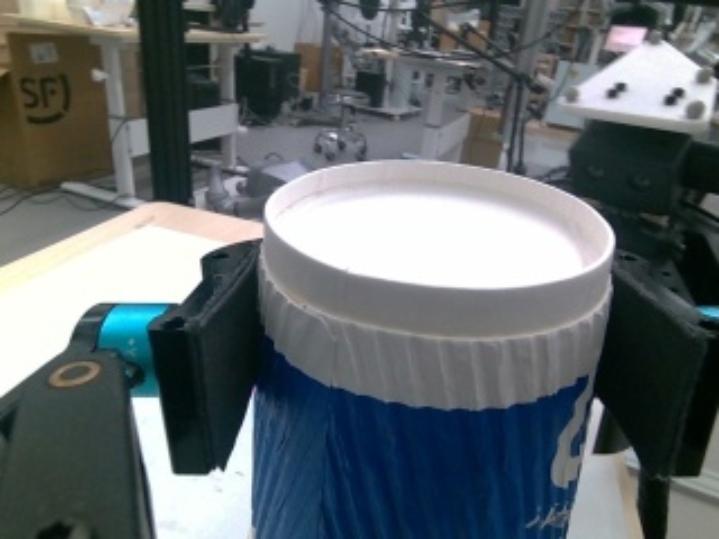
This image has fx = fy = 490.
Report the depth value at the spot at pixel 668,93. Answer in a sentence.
The distance from the camera to the spot at pixel 668,93 is 0.18 meters.

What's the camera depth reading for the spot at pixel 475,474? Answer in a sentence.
Measured from the camera, the spot at pixel 475,474 is 0.07 meters away.

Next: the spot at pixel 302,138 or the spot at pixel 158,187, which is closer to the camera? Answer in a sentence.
Checking the spot at pixel 302,138 against the spot at pixel 158,187, the one with less depth is the spot at pixel 158,187.

